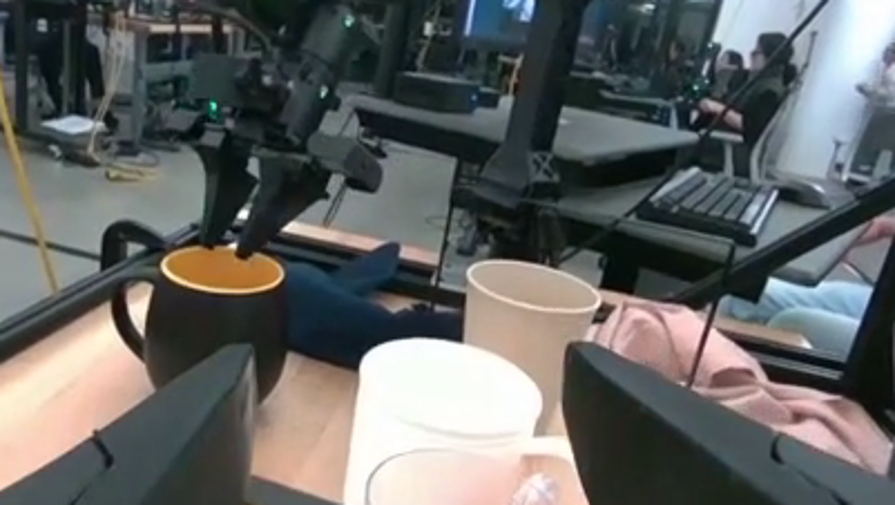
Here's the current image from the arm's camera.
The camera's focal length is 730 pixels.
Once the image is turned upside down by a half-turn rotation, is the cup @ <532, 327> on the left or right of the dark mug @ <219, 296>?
left
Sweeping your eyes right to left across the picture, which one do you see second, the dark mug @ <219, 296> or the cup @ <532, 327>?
the dark mug
